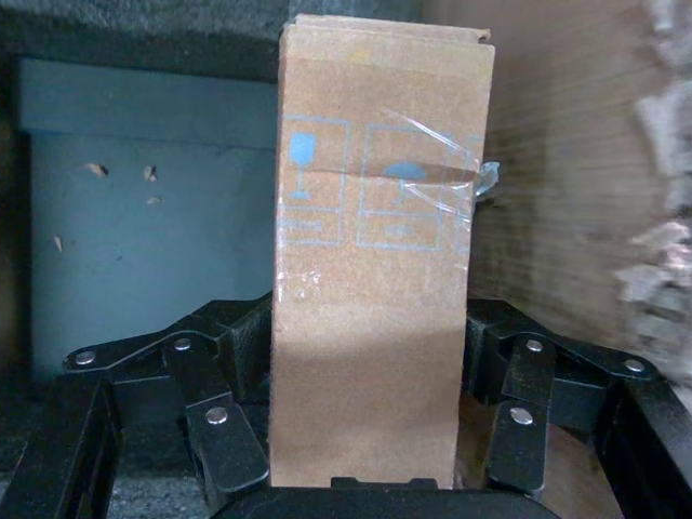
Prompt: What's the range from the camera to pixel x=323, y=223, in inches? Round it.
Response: 5 inches.

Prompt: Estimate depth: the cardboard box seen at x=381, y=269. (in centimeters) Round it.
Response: 12 centimeters.

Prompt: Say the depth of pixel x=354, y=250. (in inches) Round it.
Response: 5 inches.

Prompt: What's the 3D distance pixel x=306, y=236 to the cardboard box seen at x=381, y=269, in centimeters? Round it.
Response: 2 centimeters.

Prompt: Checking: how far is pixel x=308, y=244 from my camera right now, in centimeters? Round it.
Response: 12 centimeters.

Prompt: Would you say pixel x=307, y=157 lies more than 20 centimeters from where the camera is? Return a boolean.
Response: False

